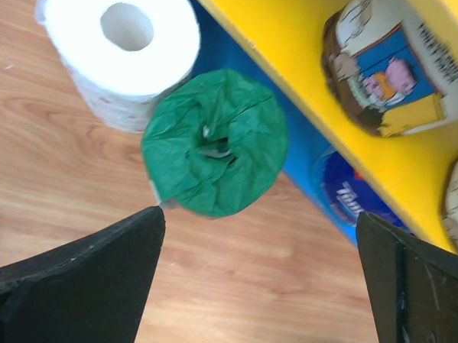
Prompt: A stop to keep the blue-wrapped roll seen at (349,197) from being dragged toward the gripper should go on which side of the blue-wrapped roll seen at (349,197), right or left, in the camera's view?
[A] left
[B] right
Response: [A] left

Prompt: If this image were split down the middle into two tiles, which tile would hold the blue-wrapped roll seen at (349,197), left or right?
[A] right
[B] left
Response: [A] right

